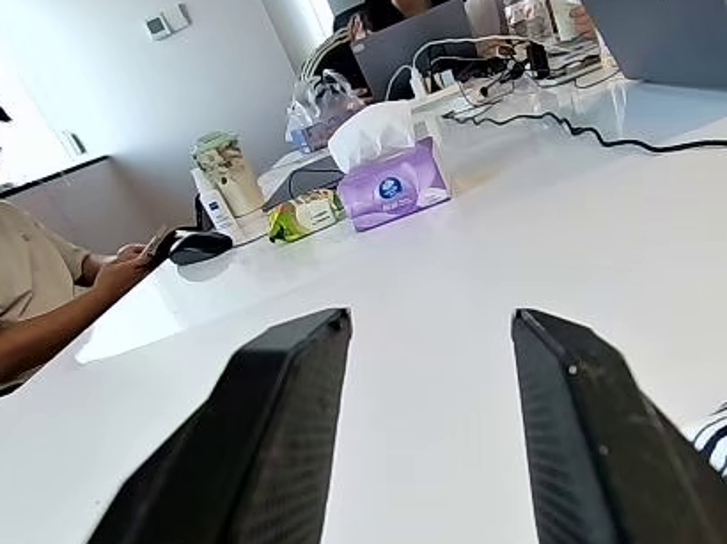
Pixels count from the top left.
[request] Say how far pixel (469, 541) is from the tissue box at (389, 174).
[reply] 46.0 cm or so.
[request] Say how far pixel (364, 195) is from pixel (484, 130).
[reply] 37.0 cm or so.
[request] Say how far pixel (713, 73) is from pixel (573, 419).
[reply] 63.5 cm or so.
[request] Say how far pixel (302, 378) is from pixel (406, 137).
[reply] 57.5 cm or so.
[request] pixel (406, 137) or pixel (302, 378) nearer to camera
[reply] Pixel (302, 378), I think.
[request] What distance is the tissue box at (389, 174) from the camera at?
[reply] It's 60.3 cm away.
